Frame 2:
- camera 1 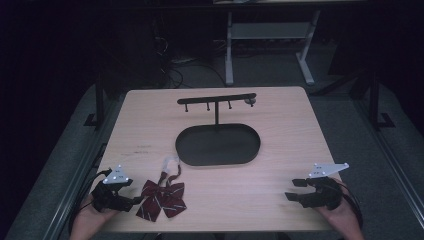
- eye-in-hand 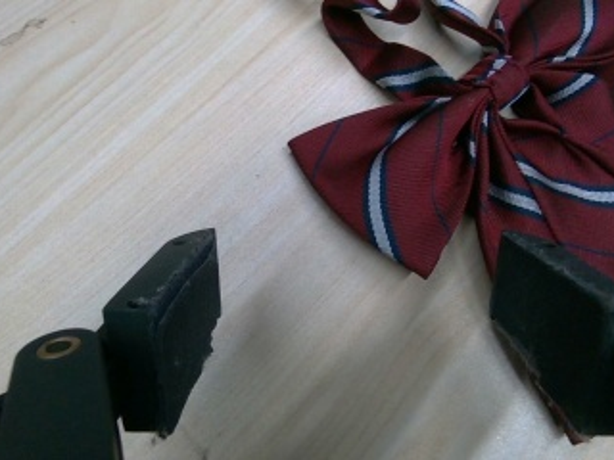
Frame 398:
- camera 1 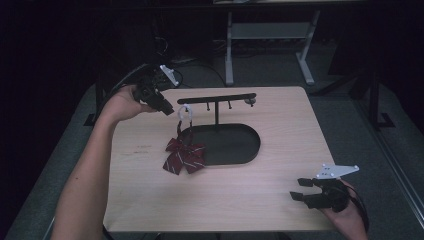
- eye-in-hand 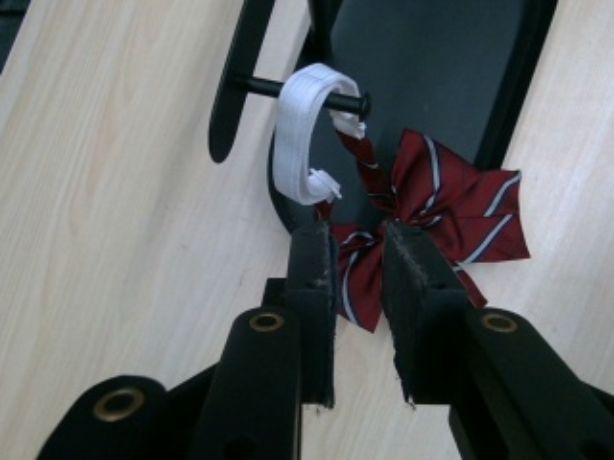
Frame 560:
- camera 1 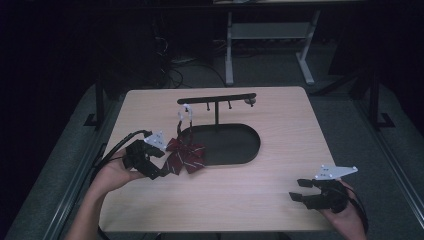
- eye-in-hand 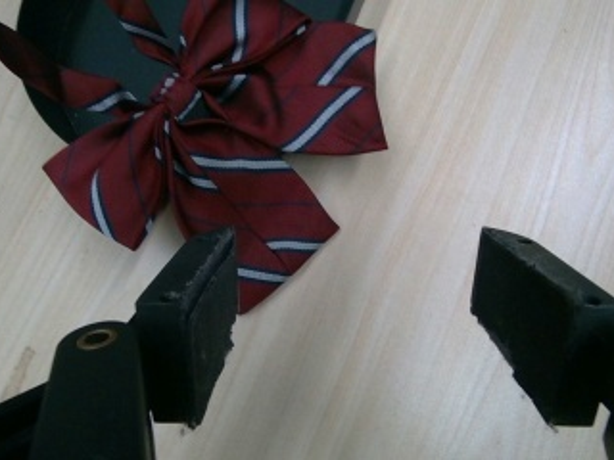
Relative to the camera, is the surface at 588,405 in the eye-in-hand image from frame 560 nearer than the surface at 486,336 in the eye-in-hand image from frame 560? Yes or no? yes
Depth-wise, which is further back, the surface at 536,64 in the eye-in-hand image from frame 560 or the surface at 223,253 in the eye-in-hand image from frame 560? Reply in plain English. The surface at 536,64 in the eye-in-hand image from frame 560 is the more distant one.
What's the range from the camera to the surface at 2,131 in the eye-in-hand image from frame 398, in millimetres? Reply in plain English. Looks like 352 mm.
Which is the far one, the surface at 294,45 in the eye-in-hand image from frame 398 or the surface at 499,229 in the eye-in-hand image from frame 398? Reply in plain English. The surface at 294,45 in the eye-in-hand image from frame 398 is the farther one.
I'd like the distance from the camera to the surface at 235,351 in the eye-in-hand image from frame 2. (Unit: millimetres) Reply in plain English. Somewhere near 119 mm.
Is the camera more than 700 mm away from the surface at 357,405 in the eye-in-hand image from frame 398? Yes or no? no
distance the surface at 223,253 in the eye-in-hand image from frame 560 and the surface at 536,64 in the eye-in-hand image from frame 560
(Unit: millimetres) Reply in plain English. 202 mm or so.
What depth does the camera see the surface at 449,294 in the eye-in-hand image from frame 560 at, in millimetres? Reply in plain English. 197 mm or so.
